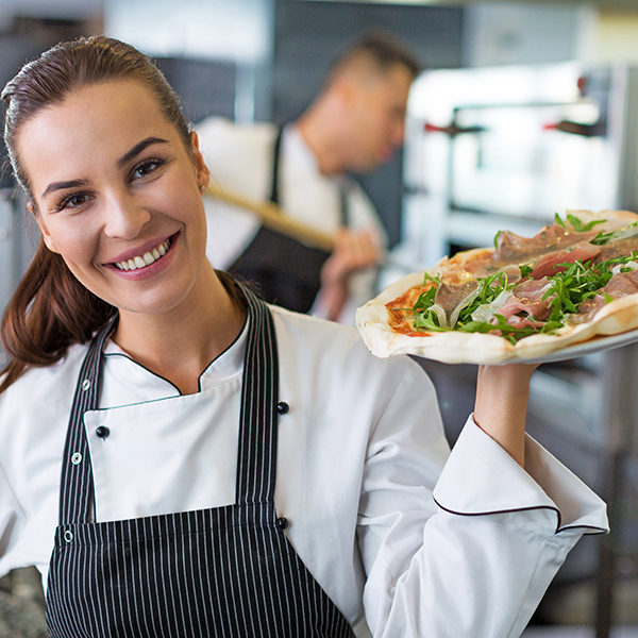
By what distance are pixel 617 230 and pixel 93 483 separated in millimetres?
898

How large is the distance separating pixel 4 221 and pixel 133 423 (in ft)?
4.45

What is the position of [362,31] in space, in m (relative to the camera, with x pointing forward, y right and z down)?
(2.56, 0.16, -1.05)

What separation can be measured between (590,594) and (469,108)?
1.73m

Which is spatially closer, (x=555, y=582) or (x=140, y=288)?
(x=140, y=288)

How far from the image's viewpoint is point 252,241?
249 cm

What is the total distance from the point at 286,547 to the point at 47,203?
61 centimetres

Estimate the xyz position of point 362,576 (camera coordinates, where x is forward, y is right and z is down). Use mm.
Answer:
(1121, 69, 412)

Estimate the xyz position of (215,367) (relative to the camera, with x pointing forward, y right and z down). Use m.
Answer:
(1.15, -0.17, 0.08)

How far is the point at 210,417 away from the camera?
3.67 feet

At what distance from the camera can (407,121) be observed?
2680 millimetres

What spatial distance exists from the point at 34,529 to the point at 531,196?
6.63 feet

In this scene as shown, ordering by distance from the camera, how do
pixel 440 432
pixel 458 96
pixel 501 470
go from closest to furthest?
pixel 501 470 < pixel 440 432 < pixel 458 96

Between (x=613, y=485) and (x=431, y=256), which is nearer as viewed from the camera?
(x=613, y=485)

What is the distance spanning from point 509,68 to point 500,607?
2085 millimetres

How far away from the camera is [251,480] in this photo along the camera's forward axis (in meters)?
1.08

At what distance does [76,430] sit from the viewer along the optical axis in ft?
3.80

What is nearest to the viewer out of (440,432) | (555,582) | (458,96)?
(440,432)

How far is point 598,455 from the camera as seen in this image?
2.37 metres

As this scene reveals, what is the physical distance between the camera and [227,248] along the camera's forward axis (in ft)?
8.05

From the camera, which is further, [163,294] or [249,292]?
[249,292]

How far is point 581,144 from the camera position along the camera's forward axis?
241 cm

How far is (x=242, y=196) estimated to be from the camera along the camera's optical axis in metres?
2.49
